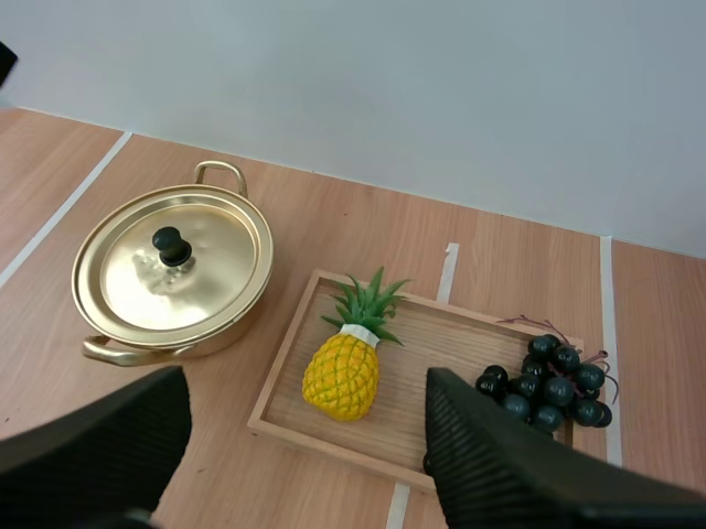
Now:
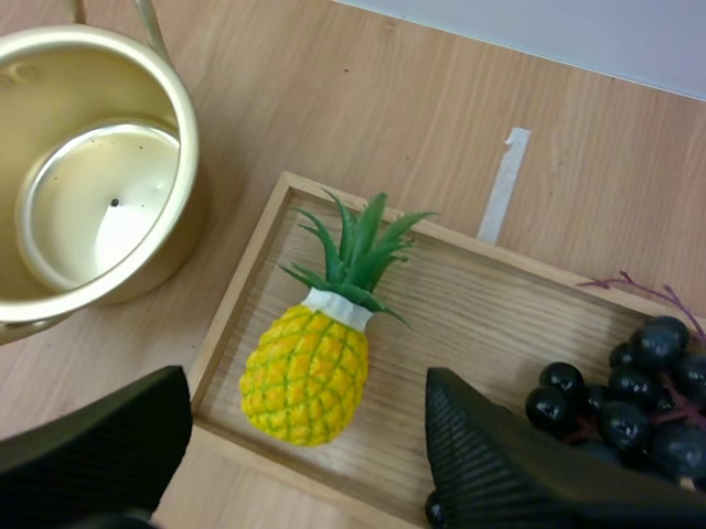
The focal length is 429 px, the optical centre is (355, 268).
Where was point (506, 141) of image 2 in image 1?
[446, 250]
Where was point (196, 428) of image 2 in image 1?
[267, 426]
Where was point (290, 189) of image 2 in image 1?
[320, 278]
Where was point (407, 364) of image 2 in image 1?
[400, 379]
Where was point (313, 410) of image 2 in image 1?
[352, 386]
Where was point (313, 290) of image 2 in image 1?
[344, 325]
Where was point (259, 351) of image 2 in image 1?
[315, 359]
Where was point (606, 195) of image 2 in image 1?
[507, 277]
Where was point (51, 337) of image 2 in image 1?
hidden
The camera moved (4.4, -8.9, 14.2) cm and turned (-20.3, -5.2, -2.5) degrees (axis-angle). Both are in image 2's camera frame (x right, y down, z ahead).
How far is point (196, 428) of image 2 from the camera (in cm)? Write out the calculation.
Same point in image 1: (267, 426)
Lens distortion: small
Corrected for the turn = (267, 426) rotated by (20.3, 5.2, 2.5) degrees = (308, 264)
Shift in y = 264 - 428 = -164 px
Pixels from centre = 264 - 268 = -4 px
Depth = (focal length * move down - pixels from centre * move ahead) / shift = (429 * (-8.9) - (-4) * 14.2) / (-164) = (-3818.1 - (-56.8)) / (-164) = -3761.3 / (-164) = 22.9 cm
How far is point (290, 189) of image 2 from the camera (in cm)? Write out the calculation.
Same point in image 1: (320, 278)
Lens distortion: small
Corrected for the turn = (320, 278) rotated by (20.3, 5.2, 2.5) degrees = (362, 120)
Shift in x = 362 - 290 = 72 px
Pixels from centre = 362 - 355 = 7 px
Depth = (focal length * move right - pixels from centre * move ahead) / shift = (429 * 4.4 - 7 * 14.2) / 72 = (1887.6 - 99.4) / 72 = 1788.2 / 72 = 24.8 cm
